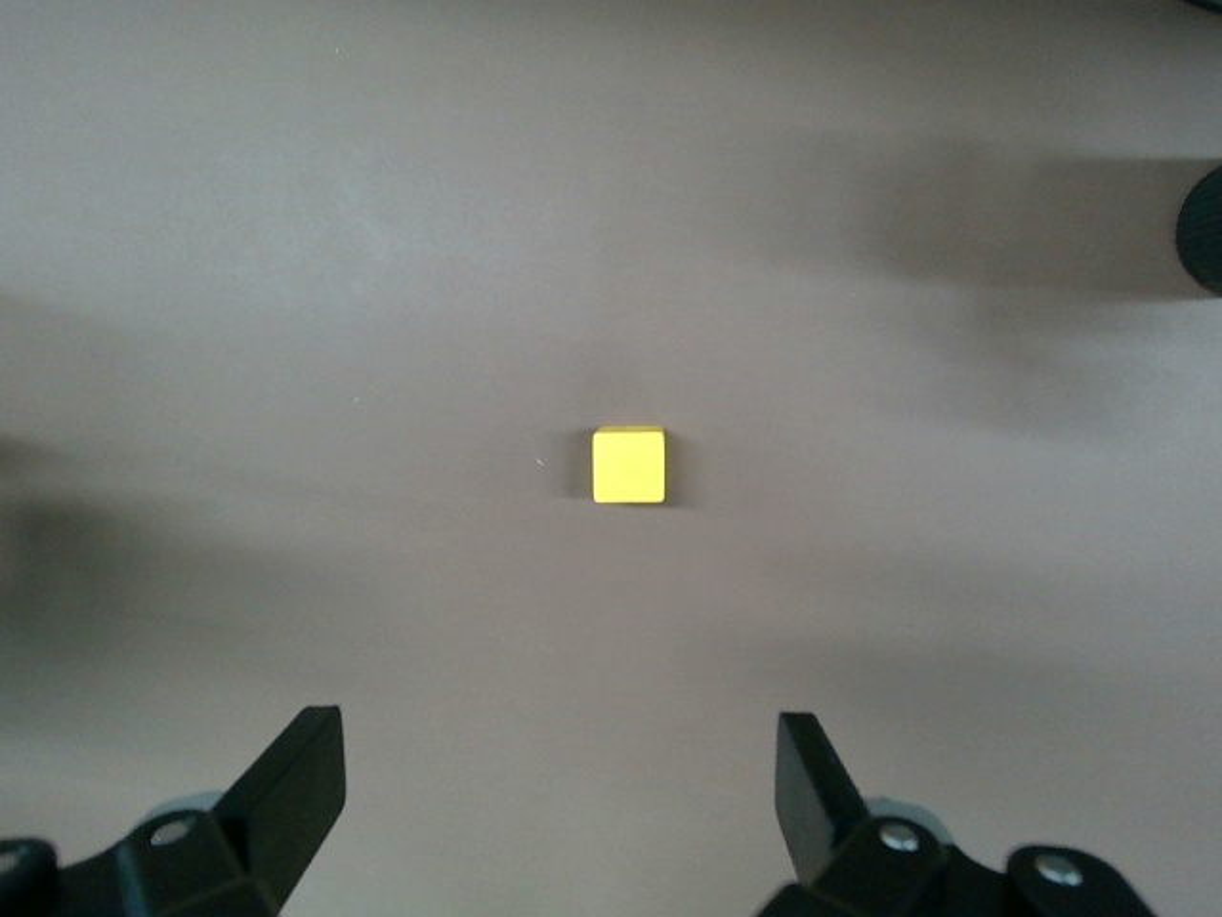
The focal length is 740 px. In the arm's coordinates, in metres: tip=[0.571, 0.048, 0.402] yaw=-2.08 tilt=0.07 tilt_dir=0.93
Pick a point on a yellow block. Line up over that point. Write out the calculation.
Yellow block: pixel (631, 453)
Spot straight below the gripper: (630, 491)
Gap right in the picture ~ 0.001 m
Gap up in the picture ~ 0.027 m
Picture right, in the arm's axes = (cos(yaw), sin(yaw)) = (cos(-2.08), sin(-2.08)) = (-0.487, -0.873)
Picture up, in the arm's axes = (-sin(yaw), cos(yaw)) = (0.873, -0.487)
Move = gap right * picture right + gap up * picture up = 0.001 * (-0.487, -0.873) + 0.027 * (0.873, -0.487) = (0.023, -0.014) m
Goal = tip + move = (0.571, 0.048) + (0.023, -0.014) = (0.594, 0.034) m
Distance to move = sqrt(0.023**2 + (-0.014)**2) = 0.027 m
Already lined up (within 0.02 m)? 0.027 >= 0.02, so no
